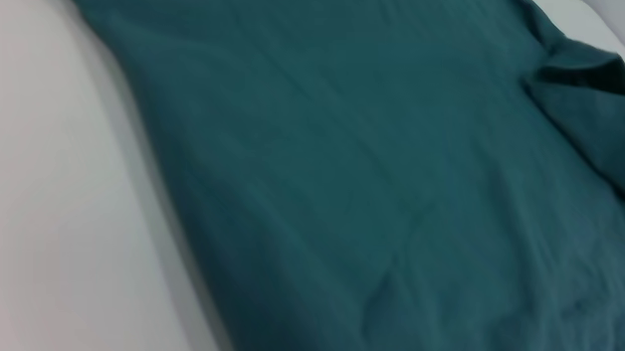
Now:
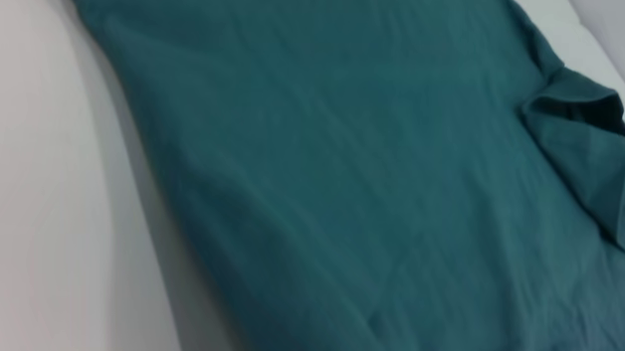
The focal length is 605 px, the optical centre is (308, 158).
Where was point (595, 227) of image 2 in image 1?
[609, 188]
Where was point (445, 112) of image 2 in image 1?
[447, 87]
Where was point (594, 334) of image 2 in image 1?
[617, 290]
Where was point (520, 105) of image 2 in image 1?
[523, 77]
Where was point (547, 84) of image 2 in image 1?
[550, 54]
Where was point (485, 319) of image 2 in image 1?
[503, 278]
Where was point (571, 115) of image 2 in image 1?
[576, 82]
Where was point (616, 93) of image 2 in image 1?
[619, 57]
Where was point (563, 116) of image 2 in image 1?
[568, 84]
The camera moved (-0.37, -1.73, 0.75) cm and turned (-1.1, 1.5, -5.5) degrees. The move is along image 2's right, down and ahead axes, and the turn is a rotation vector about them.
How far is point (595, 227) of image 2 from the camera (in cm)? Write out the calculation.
In image 1: (609, 188)
Lens distortion: small
Corrected for the turn = (609, 188) rotated by (1.1, -1.5, 5.5) degrees = (586, 204)
Parallax in y = 204 − 227 = -23 px
Pixels from centre = 204 − 158 = 46 px
Depth = (focal length × move down − pixels from centre × move ahead) ÷ parallax = (605 × (-1.73) − 46 × 0.75) ÷ (-23) = (-1046.65 − 34.5) ÷ (-23) = -1081.15 ÷ (-23) = 47.0 cm
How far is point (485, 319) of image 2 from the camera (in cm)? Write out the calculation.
In image 1: (503, 278)
Lens distortion: small
Corrected for the turn = (503, 278) rotated by (1.1, -1.5, 5.5) degrees = (473, 282)
Parallax in y = 282 − 319 = -37 px
Pixels from centre = 282 − 158 = 124 px
Depth = (focal length × move down − pixels from centre × move ahead) ÷ parallax = (605 × (-1.73) − 124 × 0.75) ÷ (-37) = (-1046.65 − 93) ÷ (-37) = -1139.65 ÷ (-37) = 30.8 cm
